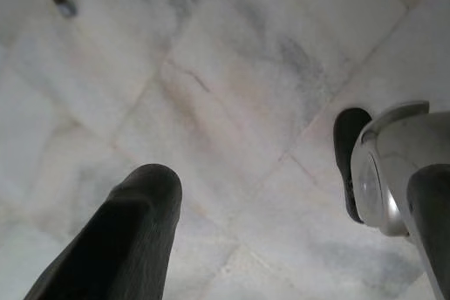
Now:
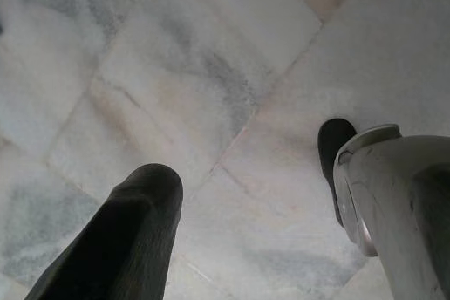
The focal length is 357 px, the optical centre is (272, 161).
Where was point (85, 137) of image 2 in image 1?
[153, 121]
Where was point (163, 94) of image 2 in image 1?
[234, 80]
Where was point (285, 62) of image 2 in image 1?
[365, 49]
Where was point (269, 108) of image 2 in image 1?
[344, 97]
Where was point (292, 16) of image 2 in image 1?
[376, 0]
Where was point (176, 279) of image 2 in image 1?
[237, 267]
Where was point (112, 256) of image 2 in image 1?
on the gripper
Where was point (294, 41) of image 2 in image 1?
[376, 27]
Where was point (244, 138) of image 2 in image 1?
[316, 127]
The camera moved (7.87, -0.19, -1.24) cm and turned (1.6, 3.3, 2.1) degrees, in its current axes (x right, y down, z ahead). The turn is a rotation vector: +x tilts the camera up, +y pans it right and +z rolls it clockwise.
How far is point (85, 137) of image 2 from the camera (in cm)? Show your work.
In image 1: (153, 121)
Lens distortion: small
With the camera's turn undone = (153, 121) rotated by (-1.6, -3.3, -2.1) degrees = (129, 135)
Shift in x = 129 - 85 = 44 px
Pixels from centre = 129 - 272 = -143 px
Depth = (focal length * move right - pixels from centre * move ahead) / shift = (357 * 7.87 - (-143) * (-1.24)) / 44 = (2809.59 - 177.32) / 44 = 2632.27 / 44 = 59.8 cm
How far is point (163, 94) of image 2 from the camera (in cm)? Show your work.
In image 1: (234, 80)
Lens distortion: small
With the camera's turn undone = (234, 80) rotated by (-1.6, -3.3, -2.1) degrees = (211, 92)
Shift in x = 211 - 163 = 48 px
Pixels from centre = 211 - 272 = -61 px
Depth = (focal length * move right - pixels from centre * move ahead) / shift = (357 * 7.87 - (-61) * (-1.24)) / 48 = (2809.59 - 75.64) / 48 = 2733.95 / 48 = 57.0 cm
